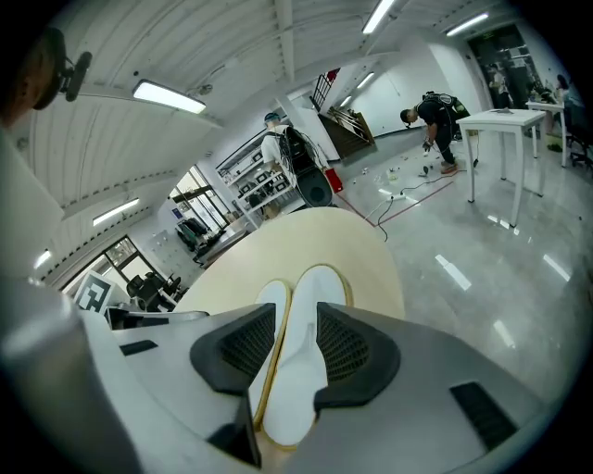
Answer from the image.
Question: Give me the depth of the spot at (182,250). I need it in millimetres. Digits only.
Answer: 4205

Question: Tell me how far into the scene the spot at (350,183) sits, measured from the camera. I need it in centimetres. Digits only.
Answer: 293.3

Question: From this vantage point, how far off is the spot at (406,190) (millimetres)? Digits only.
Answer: 1636

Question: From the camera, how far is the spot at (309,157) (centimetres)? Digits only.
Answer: 135.2

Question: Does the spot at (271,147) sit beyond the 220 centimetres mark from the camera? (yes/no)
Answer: no

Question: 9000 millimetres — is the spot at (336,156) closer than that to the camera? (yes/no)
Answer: yes

